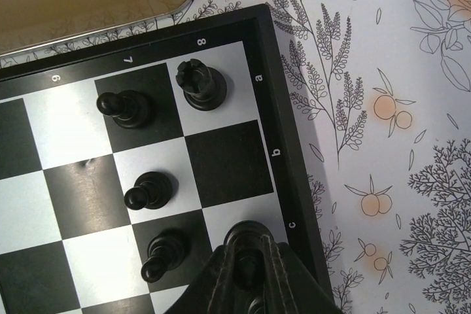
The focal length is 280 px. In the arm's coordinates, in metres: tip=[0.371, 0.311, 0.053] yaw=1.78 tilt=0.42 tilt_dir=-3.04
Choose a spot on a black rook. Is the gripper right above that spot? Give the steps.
Black rook: at (200, 84)
Going straight down, the gripper lands at: (254, 259)
Gap right in the image ≈ -0.017 m
Gap up in the image ≈ 0.059 m
Image right, in the arm's axes = (cos(yaw), sin(yaw)) = (cos(1.78), sin(1.78)) = (-0.208, 0.978)
Image up, in the arm's axes = (-sin(yaw), cos(yaw)) = (-0.978, -0.208)
Move = gap right * image right + gap up * image up = -0.017 * (-0.208, 0.978) + 0.059 * (-0.978, -0.208) = (-0.054, -0.029) m
Target = tip + move = (0.371, 0.311) + (-0.054, -0.029) = (0.317, 0.282) m
Length of the move = sqrt((-0.054)^2 + (-0.029)^2) = 0.061 m
Lined up (within 0.02 m)? 0.061 >= 0.02, so no
